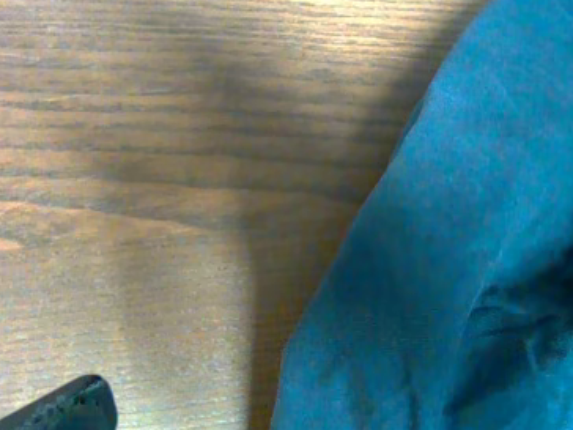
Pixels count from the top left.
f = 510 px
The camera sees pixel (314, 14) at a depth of 27.9 cm.
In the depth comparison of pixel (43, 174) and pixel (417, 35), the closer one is pixel (43, 174).
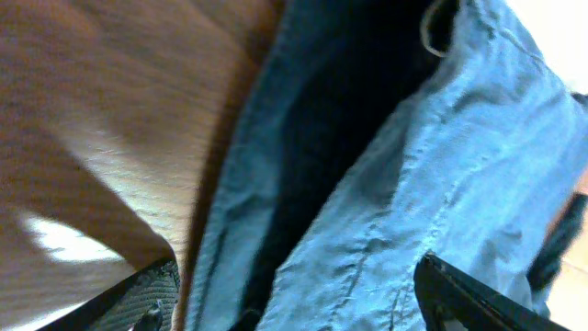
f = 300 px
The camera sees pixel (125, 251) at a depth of 8.6 cm.
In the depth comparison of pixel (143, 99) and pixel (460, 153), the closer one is pixel (143, 99).
